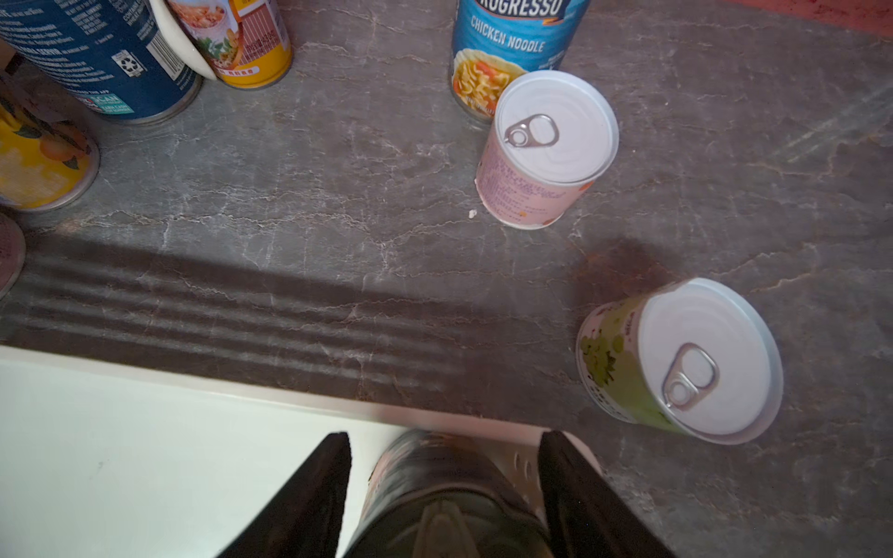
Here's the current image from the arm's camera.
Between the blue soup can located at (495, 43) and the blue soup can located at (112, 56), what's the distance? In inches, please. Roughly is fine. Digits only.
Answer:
9
